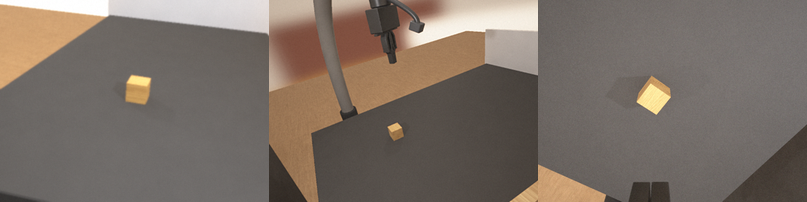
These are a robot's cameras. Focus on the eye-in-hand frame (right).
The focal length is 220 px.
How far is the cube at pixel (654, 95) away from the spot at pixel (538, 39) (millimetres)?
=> Around 229 millimetres.
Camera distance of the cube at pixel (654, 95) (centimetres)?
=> Maybe 39 centimetres.
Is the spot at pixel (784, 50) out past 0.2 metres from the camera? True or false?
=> true
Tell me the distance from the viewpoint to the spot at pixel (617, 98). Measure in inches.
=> 17 inches, roughly.
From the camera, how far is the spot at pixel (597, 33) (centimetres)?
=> Roughly 39 centimetres from the viewpoint.
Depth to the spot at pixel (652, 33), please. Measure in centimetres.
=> 39 centimetres, roughly.
